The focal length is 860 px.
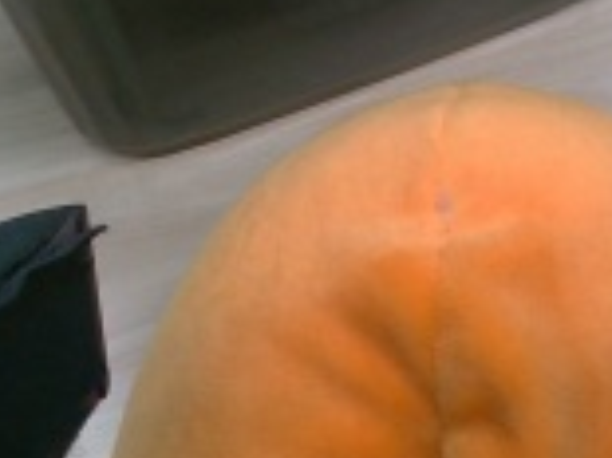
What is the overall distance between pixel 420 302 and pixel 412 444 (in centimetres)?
1.9

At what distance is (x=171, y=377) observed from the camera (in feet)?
0.448

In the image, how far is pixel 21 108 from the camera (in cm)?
29.2

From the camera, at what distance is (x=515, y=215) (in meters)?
0.124

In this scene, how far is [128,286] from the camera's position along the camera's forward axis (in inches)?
9.78

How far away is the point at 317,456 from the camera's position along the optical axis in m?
0.117

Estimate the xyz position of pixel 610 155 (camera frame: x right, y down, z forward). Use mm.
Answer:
(50, -12, 135)

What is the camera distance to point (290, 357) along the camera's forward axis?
0.125m

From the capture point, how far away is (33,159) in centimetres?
27.8

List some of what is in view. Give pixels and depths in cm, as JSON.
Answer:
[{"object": "orange plush fruit", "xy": [471, 400], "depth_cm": 11.1}]

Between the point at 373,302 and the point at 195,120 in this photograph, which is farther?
the point at 195,120

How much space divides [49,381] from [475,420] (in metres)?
0.054

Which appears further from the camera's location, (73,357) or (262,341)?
(262,341)

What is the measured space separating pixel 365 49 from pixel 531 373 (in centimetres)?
17.3

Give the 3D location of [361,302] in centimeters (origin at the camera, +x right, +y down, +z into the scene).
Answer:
(0.8, 1.0, 12.3)

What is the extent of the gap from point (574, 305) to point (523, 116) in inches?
1.48

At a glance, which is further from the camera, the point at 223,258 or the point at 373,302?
the point at 223,258

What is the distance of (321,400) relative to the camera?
0.120m
